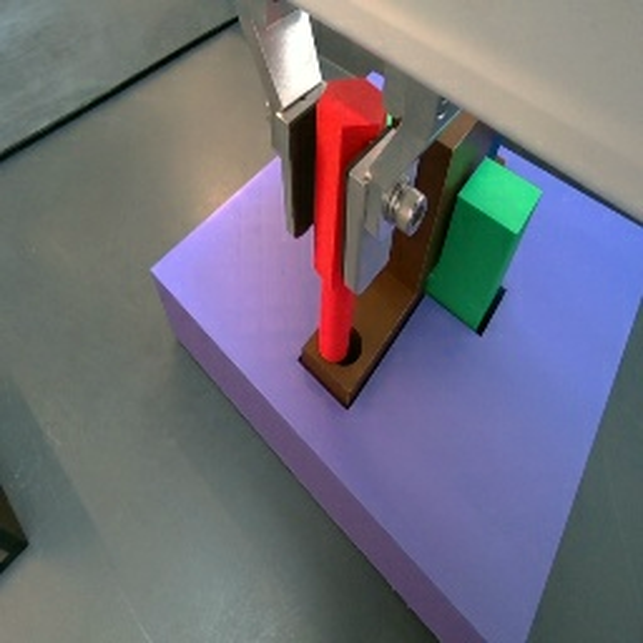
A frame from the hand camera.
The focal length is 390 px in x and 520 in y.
From this vantage point, how far off is the red peg near [335, 214]? Measure in cm. Number only.
=> 14.0
Say the depth of the silver plate near [378, 209]. Measure in cm. Number only.
=> 11.9
Please give distance of pixel [31, 616] from the silver plate near [378, 209]. Measure in cm. Number only.
=> 22.8
Which is further off, pixel [611, 443] or pixel [31, 616]?
=> pixel [611, 443]
